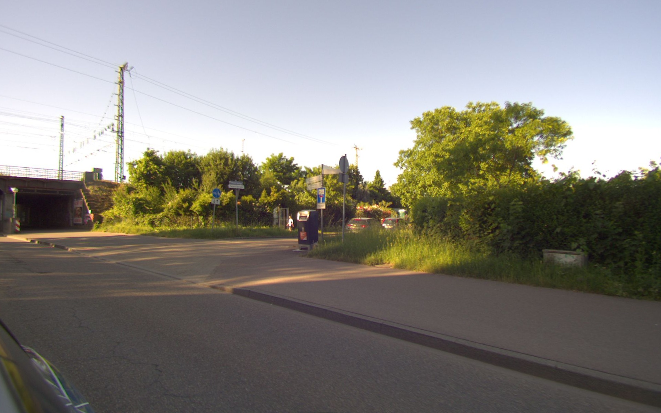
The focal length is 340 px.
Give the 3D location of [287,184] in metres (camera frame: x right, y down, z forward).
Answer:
(-6.55, -3.46, 59.04)

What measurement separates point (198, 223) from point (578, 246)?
28303 mm

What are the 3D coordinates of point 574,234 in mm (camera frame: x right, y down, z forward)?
(5362, 603, 7409)

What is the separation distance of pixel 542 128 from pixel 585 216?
3487mm

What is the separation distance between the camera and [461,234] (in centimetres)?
1034

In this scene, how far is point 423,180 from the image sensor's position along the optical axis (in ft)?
115

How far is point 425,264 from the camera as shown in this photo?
29.1 feet

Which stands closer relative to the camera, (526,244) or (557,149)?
(526,244)

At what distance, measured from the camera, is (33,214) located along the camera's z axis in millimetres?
57898

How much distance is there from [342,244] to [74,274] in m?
8.02

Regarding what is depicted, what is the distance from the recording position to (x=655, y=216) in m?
6.35

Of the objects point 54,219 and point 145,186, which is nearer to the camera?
point 145,186

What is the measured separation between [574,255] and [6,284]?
12.6 metres

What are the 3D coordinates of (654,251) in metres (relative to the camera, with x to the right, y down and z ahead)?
(6.03, 0.83, 6.30)

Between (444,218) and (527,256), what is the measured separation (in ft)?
11.5

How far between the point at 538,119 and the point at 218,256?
38.5 ft

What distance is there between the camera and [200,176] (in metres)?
43.5

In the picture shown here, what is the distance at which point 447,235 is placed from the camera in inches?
434

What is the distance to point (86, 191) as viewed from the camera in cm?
4008

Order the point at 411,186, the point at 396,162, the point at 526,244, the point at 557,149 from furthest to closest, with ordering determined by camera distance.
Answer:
the point at 396,162 → the point at 411,186 → the point at 557,149 → the point at 526,244

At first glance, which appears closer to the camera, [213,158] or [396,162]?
[396,162]

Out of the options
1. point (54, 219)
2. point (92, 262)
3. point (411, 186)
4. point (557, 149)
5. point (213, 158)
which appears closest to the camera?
point (557, 149)

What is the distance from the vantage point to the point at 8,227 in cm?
3217
